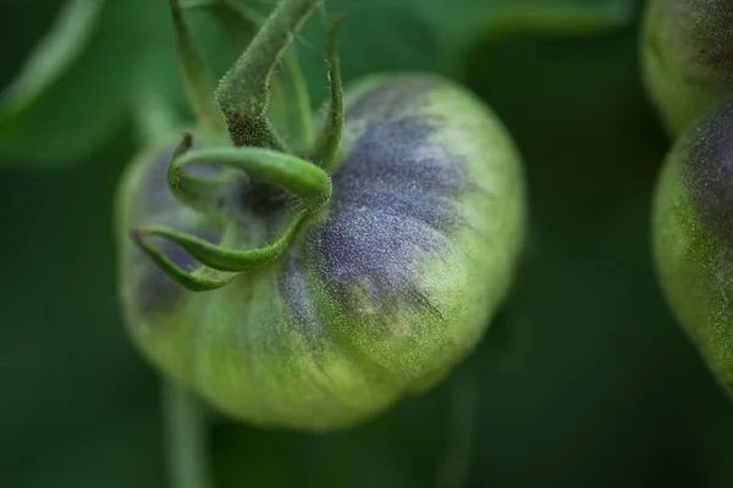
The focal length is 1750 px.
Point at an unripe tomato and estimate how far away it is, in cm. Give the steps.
Position in the image: (341, 265)
Edges: (158, 364), (517, 166)
Apparent size = √((517 - 158)² + (364 - 166)²) = 410 px
Actual size ≈ 5.8 cm
Distance from the camera = focal length · actual size / apparent size = 1750 · 5.8 / 410 = 24.8 cm
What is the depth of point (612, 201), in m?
0.322
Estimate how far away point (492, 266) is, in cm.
24.9
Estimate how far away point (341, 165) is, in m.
0.252
